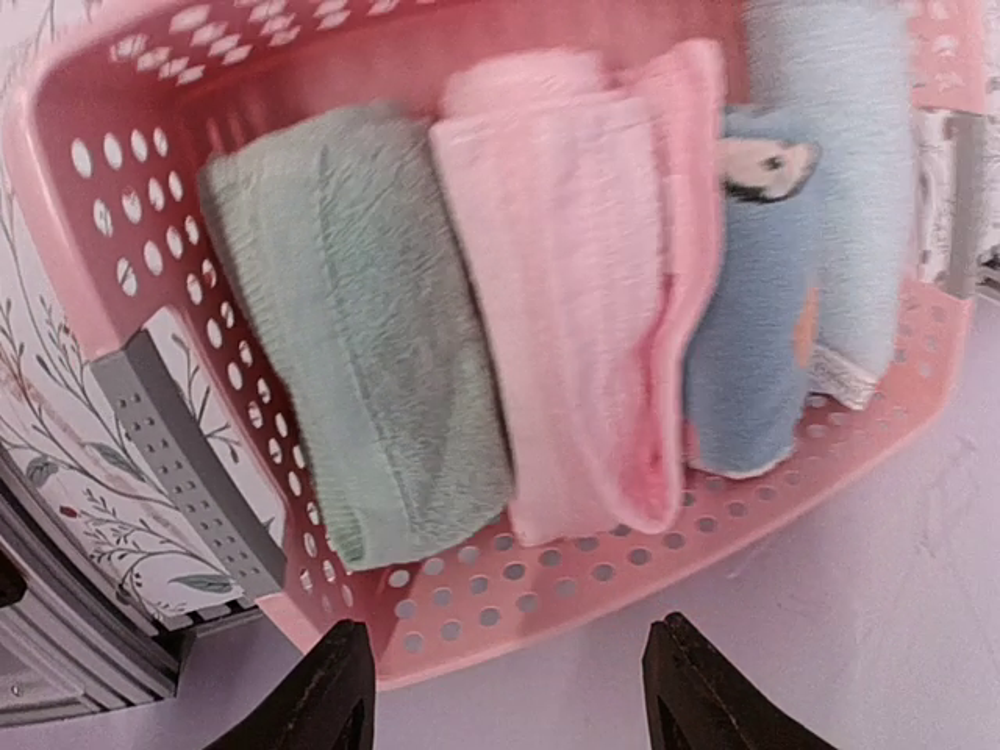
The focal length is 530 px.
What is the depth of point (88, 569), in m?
0.214
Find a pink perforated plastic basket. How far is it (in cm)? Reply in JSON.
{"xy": [164, 85], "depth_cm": 11.0}
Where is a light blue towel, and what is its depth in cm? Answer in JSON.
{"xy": [747, 352], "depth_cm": 16.4}
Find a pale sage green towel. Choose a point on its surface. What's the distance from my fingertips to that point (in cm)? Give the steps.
Where the fingertips would meet: pixel (509, 643), depth ≈ 9.3 cm
Pale sage green towel: pixel (338, 250), depth ≈ 11.9 cm
Forward = object depth − fingertip depth = 11.9 − 9.3 = 2.6 cm
Right of the fingertips ≈ -4.0 cm
Down from the fingertips ≈ -8.1 cm
Total distance = √(forward² + right² + down²) = √(2.6² + (-4.0)² + (-8.1)²) = 9.4 cm
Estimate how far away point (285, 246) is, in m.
0.115
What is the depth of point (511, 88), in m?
0.121
